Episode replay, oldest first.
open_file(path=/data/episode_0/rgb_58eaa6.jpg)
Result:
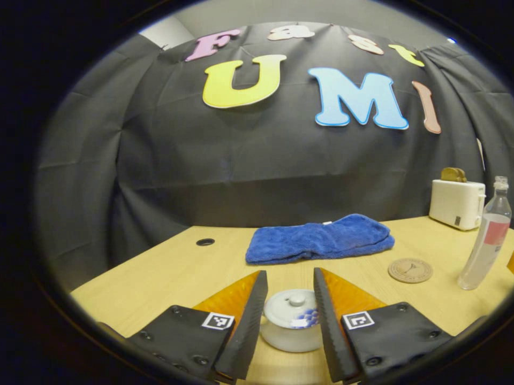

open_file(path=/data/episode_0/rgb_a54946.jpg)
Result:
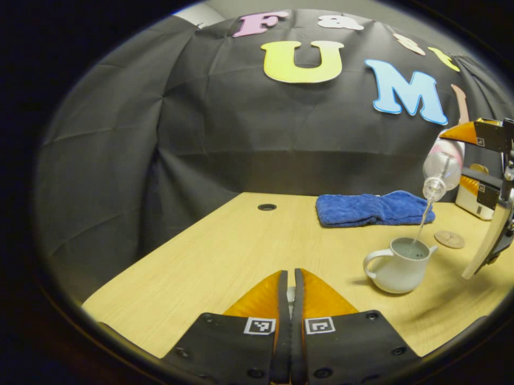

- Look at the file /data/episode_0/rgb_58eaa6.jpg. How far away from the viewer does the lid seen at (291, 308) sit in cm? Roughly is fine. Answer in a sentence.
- I'd estimate 11 cm.
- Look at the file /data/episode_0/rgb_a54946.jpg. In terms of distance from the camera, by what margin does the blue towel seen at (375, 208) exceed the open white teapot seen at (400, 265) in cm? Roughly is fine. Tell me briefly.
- Approximately 22 cm.
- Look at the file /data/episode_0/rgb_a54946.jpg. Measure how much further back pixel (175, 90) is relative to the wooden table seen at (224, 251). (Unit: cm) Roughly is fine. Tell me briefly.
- Roughly 31 cm farther from the camera.
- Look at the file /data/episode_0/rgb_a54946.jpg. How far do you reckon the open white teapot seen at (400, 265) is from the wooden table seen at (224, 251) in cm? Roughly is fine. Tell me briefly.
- roughly 29 cm
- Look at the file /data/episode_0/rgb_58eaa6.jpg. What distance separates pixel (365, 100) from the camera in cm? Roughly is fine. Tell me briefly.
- Looks like 47 cm.
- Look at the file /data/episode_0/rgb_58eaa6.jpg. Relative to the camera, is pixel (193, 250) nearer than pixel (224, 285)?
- No.
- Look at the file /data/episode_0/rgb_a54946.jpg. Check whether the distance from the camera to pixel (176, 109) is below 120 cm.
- Yes.
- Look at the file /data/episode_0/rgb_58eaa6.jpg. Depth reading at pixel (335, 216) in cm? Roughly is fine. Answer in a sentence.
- That's 55 cm.
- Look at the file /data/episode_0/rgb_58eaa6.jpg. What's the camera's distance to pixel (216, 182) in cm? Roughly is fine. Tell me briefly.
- Approximately 59 cm.
